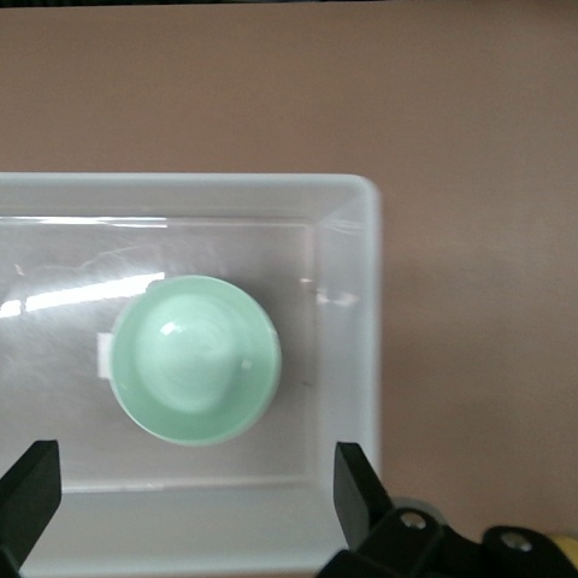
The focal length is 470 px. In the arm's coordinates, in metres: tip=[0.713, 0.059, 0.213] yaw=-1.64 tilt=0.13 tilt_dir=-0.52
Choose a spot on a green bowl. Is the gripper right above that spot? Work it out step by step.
Green bowl: pixel (195, 359)
Going straight down, the gripper lands at: (199, 380)
Gap right in the image: about -0.003 m
Gap up in the image: about 0.017 m
Image right, in the arm's axes = (cos(yaw), sin(yaw)) = (cos(-1.64), sin(-1.64)) = (-0.069, -0.998)
Image up, in the arm's axes = (-sin(yaw), cos(yaw)) = (0.998, -0.069)
Move = gap right * image right + gap up * image up = -0.003 * (-0.069, -0.998) + 0.017 * (0.998, -0.069) = (0.017, 0.002) m
Goal = tip + move = (0.713, 0.059) + (0.017, 0.002) = (0.730, 0.061) m
Length of the move = sqrt(0.017^2 + 0.002^2) = 0.017 m
Lined up (within 0.02 m)? 0.017 < 0.02, so yes
